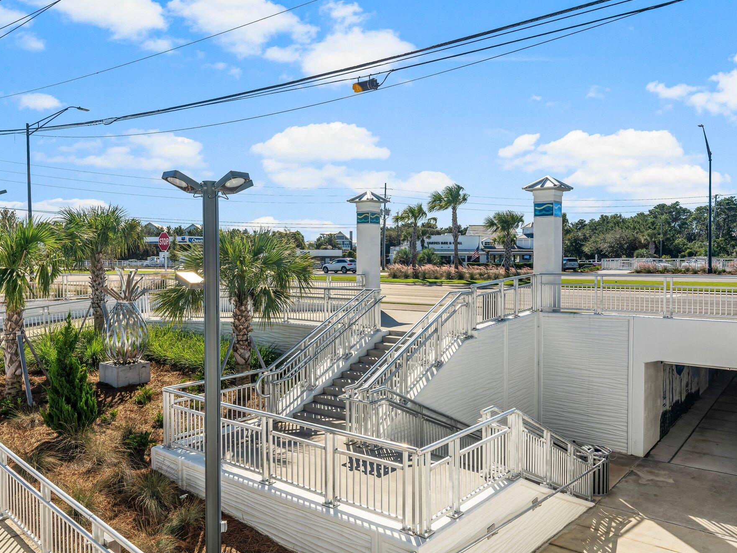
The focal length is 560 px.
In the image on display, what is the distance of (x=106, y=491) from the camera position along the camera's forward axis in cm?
822

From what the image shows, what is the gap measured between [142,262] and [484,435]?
2531 inches

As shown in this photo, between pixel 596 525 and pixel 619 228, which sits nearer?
pixel 596 525

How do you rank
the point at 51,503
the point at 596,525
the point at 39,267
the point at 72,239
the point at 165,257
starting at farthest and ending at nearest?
the point at 165,257 > the point at 72,239 > the point at 39,267 > the point at 596,525 > the point at 51,503

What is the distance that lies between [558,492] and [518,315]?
560cm

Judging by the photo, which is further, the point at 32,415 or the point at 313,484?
the point at 32,415

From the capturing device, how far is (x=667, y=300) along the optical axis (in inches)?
563

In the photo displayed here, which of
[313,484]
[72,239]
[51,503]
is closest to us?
[51,503]

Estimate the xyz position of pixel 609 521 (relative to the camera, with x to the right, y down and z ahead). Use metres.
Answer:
(4.12, 4.18, 9.53)

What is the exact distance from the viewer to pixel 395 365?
32.7 ft

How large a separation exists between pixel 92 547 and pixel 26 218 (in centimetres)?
918

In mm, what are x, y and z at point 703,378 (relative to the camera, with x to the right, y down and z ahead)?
(12268, 3737, 20321)

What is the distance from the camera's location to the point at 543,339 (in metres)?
14.4

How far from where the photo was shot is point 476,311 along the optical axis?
12.1 meters

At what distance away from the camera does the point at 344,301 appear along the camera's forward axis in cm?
1459

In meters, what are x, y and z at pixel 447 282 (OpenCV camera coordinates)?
(4.70, 0.39, 33.24)

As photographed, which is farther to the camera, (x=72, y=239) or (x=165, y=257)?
(x=165, y=257)

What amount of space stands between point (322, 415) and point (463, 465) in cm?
314

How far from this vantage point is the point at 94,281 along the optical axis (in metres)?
15.8

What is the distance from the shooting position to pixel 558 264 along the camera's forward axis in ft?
48.6

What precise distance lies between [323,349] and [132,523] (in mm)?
5022

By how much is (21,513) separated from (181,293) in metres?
5.09

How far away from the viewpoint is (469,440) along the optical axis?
10690mm
